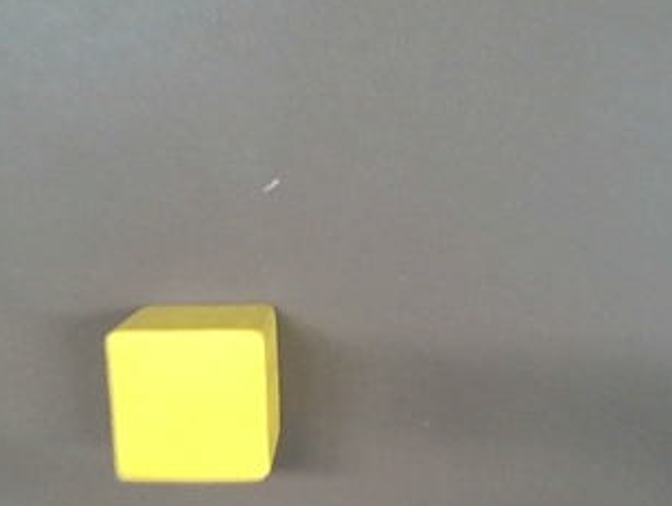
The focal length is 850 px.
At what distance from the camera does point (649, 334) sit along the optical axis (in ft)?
1.003

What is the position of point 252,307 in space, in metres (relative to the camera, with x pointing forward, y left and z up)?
(0.299, 0.030, -0.020)

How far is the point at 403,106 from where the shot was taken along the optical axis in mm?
297

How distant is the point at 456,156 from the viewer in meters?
0.299

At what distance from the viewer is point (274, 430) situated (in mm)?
289

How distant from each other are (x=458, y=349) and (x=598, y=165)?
0.078 metres

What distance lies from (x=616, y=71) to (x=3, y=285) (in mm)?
225

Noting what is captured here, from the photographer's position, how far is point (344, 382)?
307 mm

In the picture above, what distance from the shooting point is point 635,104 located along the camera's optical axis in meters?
0.297

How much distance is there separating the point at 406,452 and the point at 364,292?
6.2 cm

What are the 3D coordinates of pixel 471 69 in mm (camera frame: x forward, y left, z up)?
(296, -45, 60)

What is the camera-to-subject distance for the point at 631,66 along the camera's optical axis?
11.66 inches

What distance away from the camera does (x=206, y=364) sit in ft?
0.831

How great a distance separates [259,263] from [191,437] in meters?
0.073

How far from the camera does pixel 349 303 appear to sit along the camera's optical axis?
304 millimetres

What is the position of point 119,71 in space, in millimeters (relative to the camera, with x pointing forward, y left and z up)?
(296, 75, 62)

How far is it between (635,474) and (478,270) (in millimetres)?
97

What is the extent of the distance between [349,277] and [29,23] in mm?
140
